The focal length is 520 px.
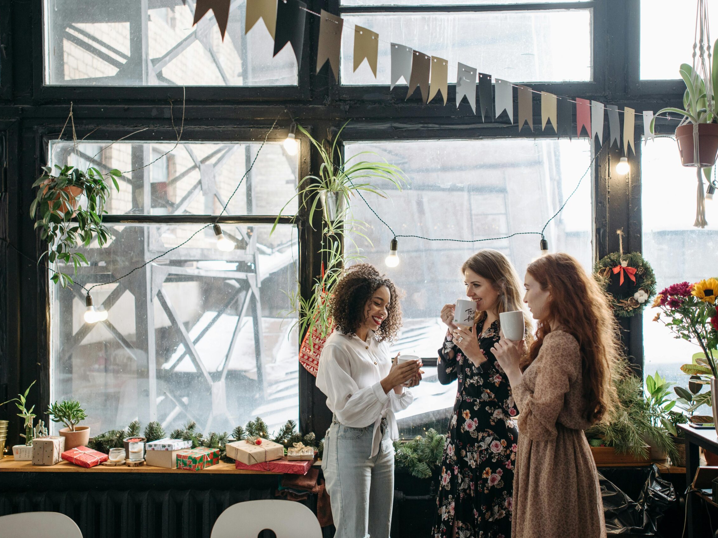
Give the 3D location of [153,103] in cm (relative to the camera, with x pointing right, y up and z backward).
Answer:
(-114, 92, -286)

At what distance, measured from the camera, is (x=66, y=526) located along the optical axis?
1.80 m

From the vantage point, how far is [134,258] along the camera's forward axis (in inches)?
114

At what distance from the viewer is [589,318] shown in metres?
1.68

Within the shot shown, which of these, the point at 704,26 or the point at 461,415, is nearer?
the point at 461,415

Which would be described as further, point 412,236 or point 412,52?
point 412,236

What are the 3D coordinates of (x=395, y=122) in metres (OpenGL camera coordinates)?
(0.20, 0.80, -2.86)

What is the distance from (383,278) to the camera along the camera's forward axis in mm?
2271

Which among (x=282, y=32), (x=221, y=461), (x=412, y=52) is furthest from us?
(x=221, y=461)

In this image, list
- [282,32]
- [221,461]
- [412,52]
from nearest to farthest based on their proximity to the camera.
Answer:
[282,32], [412,52], [221,461]

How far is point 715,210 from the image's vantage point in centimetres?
292

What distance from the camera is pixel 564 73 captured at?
9.53ft

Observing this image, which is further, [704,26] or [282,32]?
[704,26]

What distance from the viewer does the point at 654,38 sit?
292 cm

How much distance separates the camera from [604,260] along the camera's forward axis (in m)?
2.75

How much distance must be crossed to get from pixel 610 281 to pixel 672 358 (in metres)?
0.64

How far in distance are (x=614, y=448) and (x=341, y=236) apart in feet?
5.58

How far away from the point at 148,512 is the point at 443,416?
1.60 metres

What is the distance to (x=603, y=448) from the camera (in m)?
2.53

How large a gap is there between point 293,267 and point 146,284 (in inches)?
32.8

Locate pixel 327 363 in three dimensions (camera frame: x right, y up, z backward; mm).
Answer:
(-127, -380, -2083)

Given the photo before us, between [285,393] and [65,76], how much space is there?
218 cm

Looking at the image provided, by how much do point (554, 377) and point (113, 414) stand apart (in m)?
2.39
